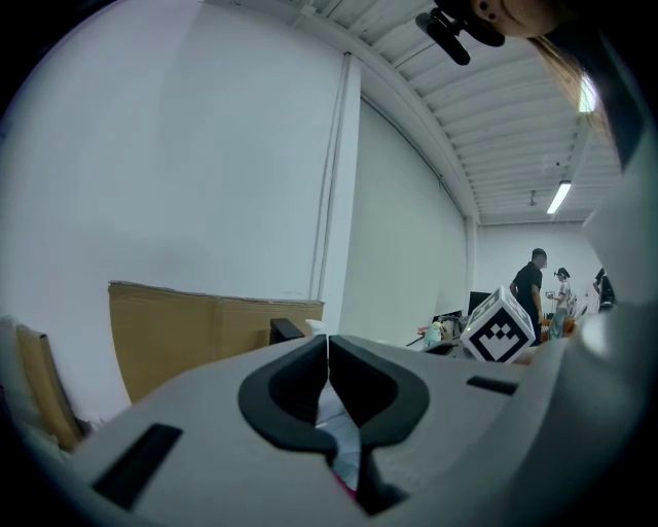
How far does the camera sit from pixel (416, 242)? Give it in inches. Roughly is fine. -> about 52 inches
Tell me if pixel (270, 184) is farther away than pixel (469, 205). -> no
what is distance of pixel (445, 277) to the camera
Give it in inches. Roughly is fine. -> about 74 inches
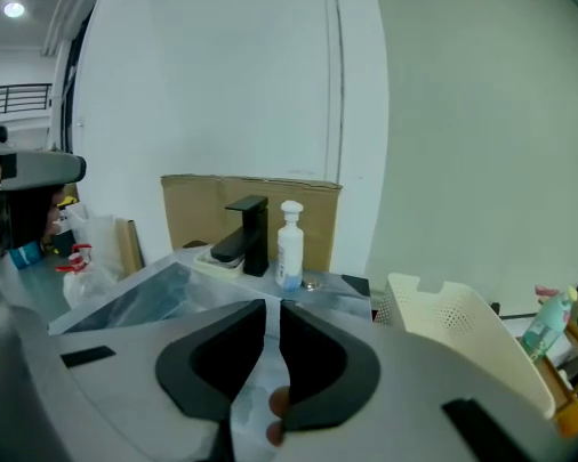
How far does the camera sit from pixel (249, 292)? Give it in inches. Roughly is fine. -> about 13 inches
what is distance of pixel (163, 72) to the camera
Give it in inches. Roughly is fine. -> about 15 inches
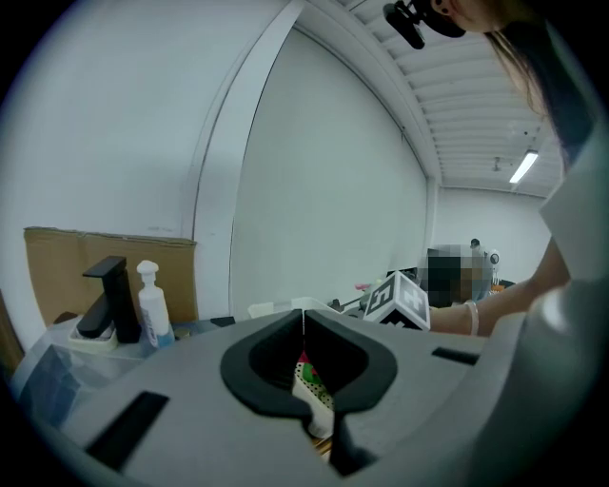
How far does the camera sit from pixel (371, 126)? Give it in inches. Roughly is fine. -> about 40 inches
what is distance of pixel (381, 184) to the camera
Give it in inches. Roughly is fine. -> about 47 inches
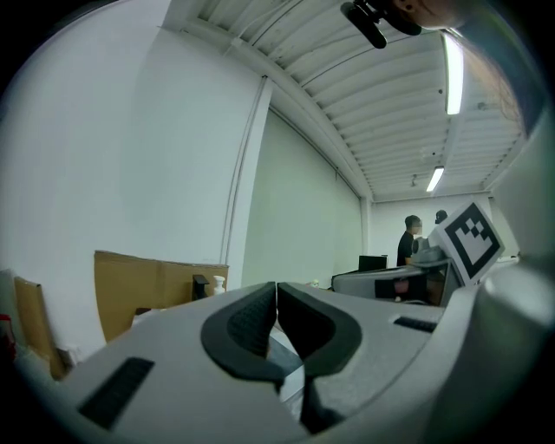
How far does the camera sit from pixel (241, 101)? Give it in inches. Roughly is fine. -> about 31 inches
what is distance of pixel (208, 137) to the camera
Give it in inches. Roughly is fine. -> about 24 inches
